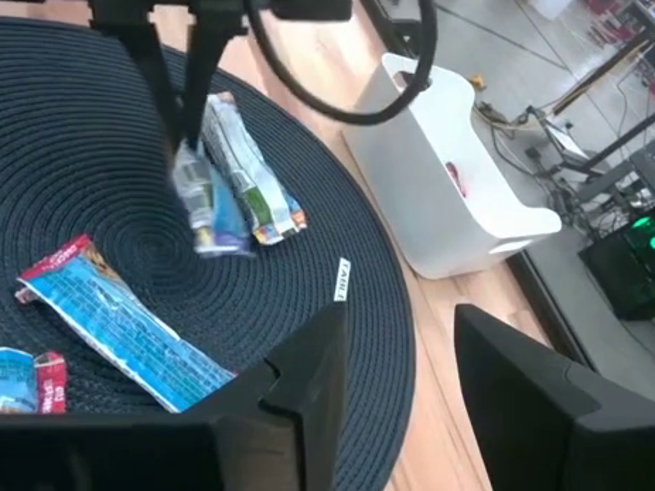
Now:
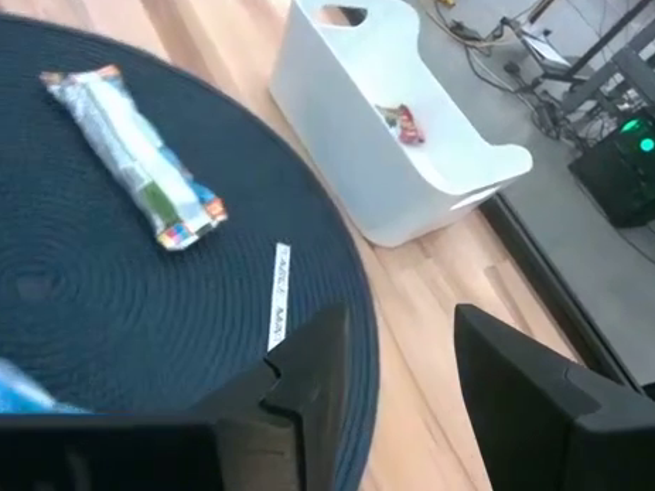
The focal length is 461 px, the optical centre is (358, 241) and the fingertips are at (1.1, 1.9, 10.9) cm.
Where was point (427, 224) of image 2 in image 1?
[465, 264]
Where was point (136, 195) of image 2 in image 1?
[241, 196]
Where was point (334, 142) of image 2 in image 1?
[396, 181]
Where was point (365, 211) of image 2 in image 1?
[414, 244]
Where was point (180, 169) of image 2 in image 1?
[276, 181]
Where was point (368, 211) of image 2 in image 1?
[417, 244]
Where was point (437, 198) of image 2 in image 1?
[480, 239]
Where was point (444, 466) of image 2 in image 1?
[461, 470]
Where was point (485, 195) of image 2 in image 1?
[516, 248]
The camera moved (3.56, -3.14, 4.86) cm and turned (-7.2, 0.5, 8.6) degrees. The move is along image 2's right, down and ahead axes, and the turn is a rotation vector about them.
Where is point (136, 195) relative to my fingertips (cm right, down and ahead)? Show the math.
Same point in image 1: (241, 196)
Lens distortion: small
With the camera's turn undone = (241, 196) rotated by (7.2, -0.5, -8.6) degrees = (225, 155)
Parallax in x = 225 - 136 = 89 px
Pixels from centre = 225 - 358 = -133 px
Depth = (focal length * move right - pixels from centre * move ahead) / parallax = (461 * 3.56 - (-133) * 4.86) / 89 = (1641.16 - (-646.38)) / 89 = 2287.54 / 89 = 25.7 cm
Right of the camera = (x - centre x) * depth / focal length = (136 - 358) * 25.7 / 461 = -12.4 cm
Down from the camera = (y - centre y) * depth / focal length = (195 - 241) * 25.7 / 461 = -2.6 cm
From the fingertips = (right, down, depth) - fingertips = (-12.4, -2.6, 25.7) - (1.1, 1.9, 10.9) = (-13.5, -4.5, 14.8) cm
If I closed now, would that point be between the fingertips? no
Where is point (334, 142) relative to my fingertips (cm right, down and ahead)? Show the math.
Same point in image 1: (396, 181)
Lens distortion: small
With the camera's turn undone = (396, 181) rotated by (7.2, -0.5, -8.6) degrees = (379, 116)
Parallax in x = 379 - 334 = 45 px
Pixels from centre = 379 - 358 = 21 px
Depth = (focal length * move right - pixels from centre * move ahead) / parallax = (461 * 3.56 - 21 * 4.86) / 45 = (1641.16 - 102.06) / 45 = 1539.1 / 45 = 34.2 cm
Right of the camera = (x - centre x) * depth / focal length = (334 - 358) * 34.2 / 461 = -1.8 cm
Down from the camera = (y - centre y) * depth / focal length = (142 - 241) * 34.2 / 461 = -7.3 cm
From the fingertips = (right, down, depth) - fingertips = (-1.8, -7.3, 34.2) - (1.1, 1.9, 10.9) = (-2.9, -9.2, 23.3) cm
If I closed now, would that point be between the fingertips? no
